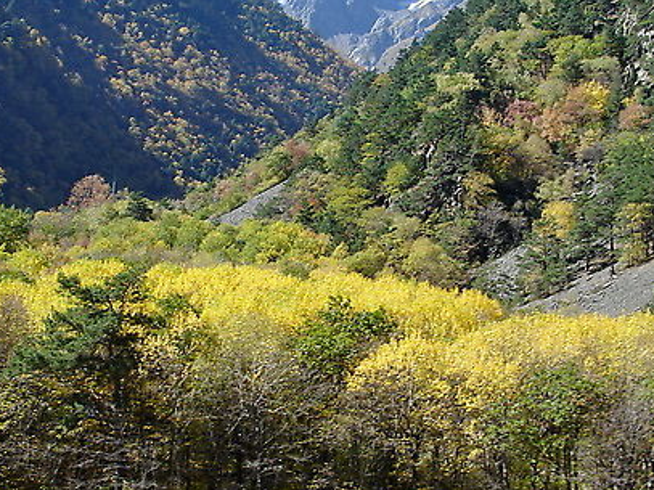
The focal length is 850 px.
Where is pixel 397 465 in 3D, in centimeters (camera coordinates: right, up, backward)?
(204, -634, -2420)

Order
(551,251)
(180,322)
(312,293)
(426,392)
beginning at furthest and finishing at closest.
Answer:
(551,251) → (312,293) → (180,322) → (426,392)

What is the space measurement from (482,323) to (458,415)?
9.42 meters

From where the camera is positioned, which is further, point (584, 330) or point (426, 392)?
point (584, 330)

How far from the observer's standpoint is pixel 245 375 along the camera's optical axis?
25.1 m

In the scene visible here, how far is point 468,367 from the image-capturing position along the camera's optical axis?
24.0 m

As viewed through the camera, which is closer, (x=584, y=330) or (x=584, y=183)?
(x=584, y=330)

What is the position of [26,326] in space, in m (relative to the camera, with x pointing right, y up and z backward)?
(-10.20, -2.81, -29.05)

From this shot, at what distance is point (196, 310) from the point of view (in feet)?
94.3

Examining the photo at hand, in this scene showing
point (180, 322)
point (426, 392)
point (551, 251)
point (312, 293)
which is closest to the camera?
point (426, 392)

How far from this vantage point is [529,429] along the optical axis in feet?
74.9

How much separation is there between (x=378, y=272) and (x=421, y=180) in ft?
55.0

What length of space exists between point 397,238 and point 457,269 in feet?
24.3

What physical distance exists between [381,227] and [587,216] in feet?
60.3

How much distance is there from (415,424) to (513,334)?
490cm

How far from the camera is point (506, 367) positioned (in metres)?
23.6

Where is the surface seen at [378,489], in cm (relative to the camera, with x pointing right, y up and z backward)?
(149, -709, -2438)

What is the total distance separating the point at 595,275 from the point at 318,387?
41.5 meters

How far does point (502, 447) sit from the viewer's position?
74.7 feet

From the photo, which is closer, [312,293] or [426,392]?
[426,392]

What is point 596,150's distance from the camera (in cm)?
7850

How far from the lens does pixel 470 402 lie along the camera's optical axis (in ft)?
75.7

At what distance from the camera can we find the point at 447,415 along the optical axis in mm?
23386
